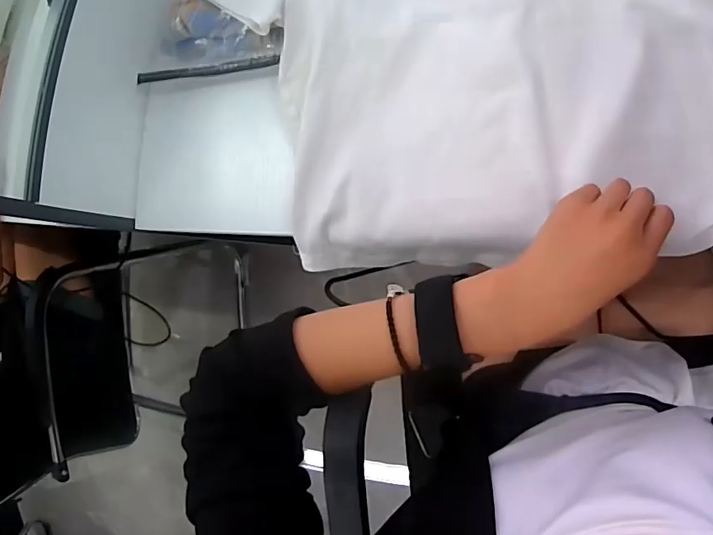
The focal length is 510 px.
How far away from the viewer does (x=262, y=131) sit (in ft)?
1.476

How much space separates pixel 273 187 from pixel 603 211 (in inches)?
11.57

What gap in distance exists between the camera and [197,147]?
476 mm

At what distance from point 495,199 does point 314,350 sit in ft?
0.558

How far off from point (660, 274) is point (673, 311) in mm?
42

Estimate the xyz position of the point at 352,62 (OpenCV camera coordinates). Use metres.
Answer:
(-0.008, -0.161, 0.381)

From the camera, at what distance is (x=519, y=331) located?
0.269 metres

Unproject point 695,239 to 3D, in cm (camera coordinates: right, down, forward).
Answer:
(24.0, -1.3, 30.5)

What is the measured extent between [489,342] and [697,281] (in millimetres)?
338

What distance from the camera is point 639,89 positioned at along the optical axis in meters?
0.305

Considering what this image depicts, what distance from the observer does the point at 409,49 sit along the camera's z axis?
0.375m

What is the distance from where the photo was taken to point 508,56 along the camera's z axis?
34.8 cm

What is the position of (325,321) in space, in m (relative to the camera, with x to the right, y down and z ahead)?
(-0.019, 0.032, 0.305)

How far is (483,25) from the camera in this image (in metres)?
0.357

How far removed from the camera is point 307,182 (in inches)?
15.98

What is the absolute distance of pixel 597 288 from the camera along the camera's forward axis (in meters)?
0.259
